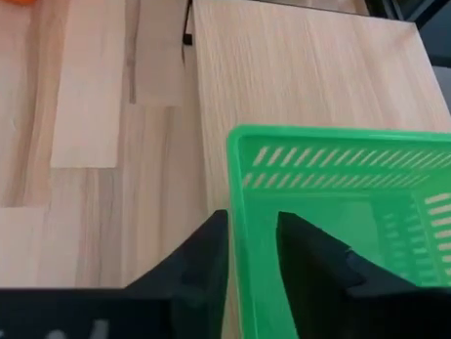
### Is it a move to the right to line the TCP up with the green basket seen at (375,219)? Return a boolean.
True

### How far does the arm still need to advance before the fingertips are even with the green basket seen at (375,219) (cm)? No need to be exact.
8 cm.

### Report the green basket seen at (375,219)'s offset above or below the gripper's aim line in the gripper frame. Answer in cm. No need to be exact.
5 cm down.

